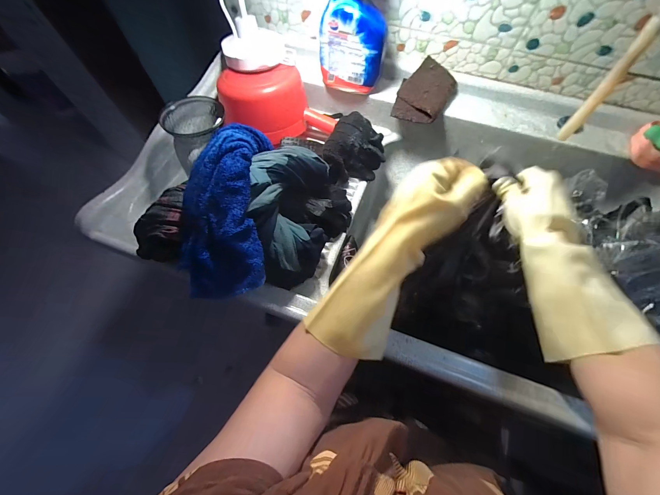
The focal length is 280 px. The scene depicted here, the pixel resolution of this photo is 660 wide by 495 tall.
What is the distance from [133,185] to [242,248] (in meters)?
0.29

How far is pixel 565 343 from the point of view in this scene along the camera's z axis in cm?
30.1

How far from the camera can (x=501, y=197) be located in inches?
16.30

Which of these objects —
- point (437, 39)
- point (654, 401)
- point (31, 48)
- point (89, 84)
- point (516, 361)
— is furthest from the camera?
point (89, 84)

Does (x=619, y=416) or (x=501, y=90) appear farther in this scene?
(x=501, y=90)

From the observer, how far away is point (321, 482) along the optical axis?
0.678 ft

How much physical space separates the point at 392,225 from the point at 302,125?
0.36 metres

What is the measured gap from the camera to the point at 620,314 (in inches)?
10.90

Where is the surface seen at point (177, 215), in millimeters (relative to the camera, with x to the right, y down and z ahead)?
(-193, -41, 350)

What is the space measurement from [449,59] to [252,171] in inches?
18.43

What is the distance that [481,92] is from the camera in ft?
1.81

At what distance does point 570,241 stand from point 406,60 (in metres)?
0.45

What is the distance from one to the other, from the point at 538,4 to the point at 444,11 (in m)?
0.14

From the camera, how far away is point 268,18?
58.6cm

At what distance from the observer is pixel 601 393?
0.26 metres

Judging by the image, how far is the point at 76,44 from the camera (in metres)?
0.83

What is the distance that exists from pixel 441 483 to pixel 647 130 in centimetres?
63.7

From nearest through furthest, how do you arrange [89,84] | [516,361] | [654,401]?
1. [654,401]
2. [516,361]
3. [89,84]

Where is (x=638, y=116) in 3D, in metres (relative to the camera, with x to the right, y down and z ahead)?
(0.558, -0.236, 0.501)

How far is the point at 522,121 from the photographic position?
532 mm

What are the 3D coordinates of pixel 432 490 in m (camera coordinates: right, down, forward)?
(0.094, 0.222, 0.253)

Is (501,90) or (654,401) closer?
(654,401)

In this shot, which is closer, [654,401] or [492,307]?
[654,401]
